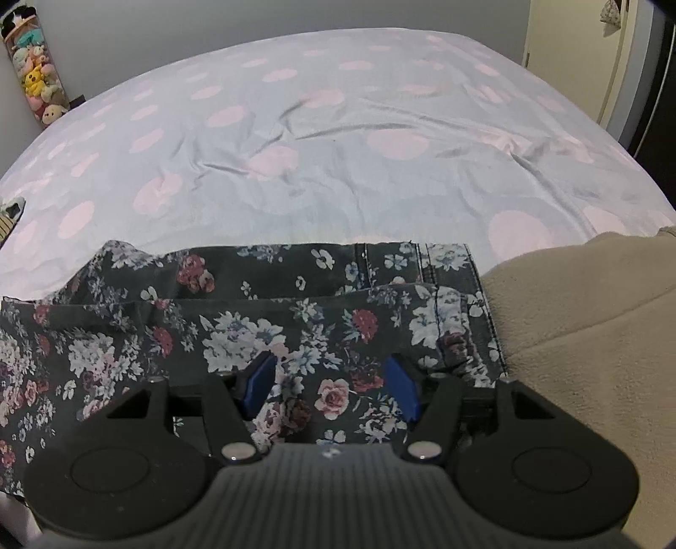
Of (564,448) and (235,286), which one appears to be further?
(235,286)

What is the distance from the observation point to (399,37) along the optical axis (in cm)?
63.5

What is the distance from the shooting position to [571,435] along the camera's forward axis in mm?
50

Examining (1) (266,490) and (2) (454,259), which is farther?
(2) (454,259)

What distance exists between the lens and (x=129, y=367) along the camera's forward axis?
0.178m

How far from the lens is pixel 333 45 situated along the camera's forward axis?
598 millimetres

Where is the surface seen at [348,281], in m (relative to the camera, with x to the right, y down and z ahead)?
(0.010, -0.001, 0.201)

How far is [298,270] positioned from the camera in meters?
0.202

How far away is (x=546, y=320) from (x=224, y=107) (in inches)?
19.78

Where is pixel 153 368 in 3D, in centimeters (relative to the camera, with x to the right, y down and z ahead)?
(-11.7, 5.6, 17.8)

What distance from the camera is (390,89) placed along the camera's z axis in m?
0.410

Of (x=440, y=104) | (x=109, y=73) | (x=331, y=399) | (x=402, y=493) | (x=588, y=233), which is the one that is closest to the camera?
(x=402, y=493)

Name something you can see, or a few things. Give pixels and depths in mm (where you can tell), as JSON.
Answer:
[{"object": "beige fleece", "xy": [592, 338]}, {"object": "dark floral garment", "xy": [262, 313], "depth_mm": 184}]

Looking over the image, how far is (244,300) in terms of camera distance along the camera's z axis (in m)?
0.191

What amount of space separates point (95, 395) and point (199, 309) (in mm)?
110

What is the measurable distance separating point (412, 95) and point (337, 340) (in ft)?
1.289

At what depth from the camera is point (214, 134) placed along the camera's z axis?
0.374m
